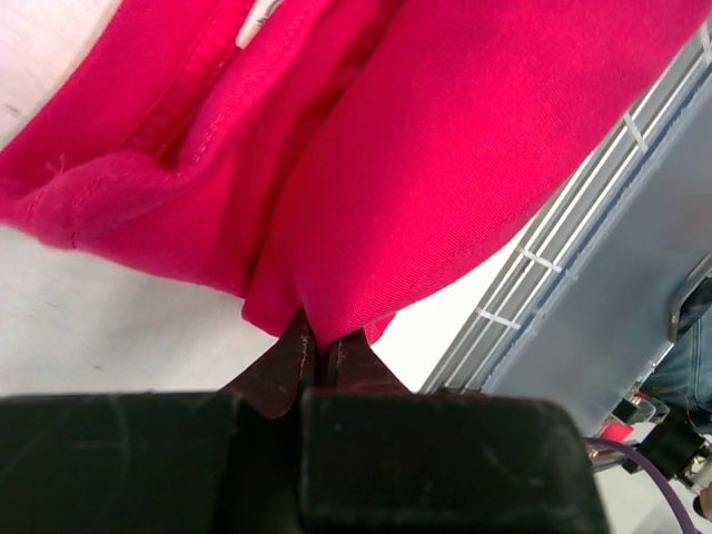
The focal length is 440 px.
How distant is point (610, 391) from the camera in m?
0.616

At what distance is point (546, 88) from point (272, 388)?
0.090 meters

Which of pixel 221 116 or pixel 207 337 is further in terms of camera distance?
pixel 207 337

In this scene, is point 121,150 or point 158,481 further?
point 121,150

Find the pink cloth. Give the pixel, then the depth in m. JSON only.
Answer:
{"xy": [423, 167], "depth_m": 0.105}

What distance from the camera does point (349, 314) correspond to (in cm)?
10.7

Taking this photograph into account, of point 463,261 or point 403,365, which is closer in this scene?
point 463,261

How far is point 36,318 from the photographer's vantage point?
0.439 feet

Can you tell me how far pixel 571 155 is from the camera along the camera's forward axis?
0.106 meters

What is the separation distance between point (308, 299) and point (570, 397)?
1.651 feet

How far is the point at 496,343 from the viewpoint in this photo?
1.072ft

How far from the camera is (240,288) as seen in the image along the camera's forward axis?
0.154m

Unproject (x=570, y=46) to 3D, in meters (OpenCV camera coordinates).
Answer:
(0.050, -0.051, 0.098)

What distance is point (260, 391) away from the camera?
0.265 ft

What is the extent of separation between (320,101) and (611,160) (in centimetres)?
24.0

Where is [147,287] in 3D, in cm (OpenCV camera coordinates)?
(-6.9, 0.6, 14.9)

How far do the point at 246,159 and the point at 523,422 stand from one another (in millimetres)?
121

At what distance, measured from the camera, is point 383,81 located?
111 mm
